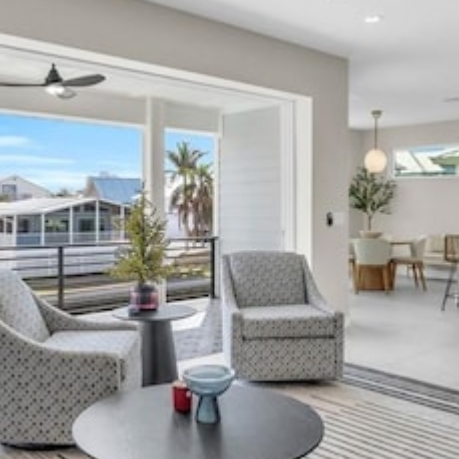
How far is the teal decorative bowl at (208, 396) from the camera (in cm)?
225.4
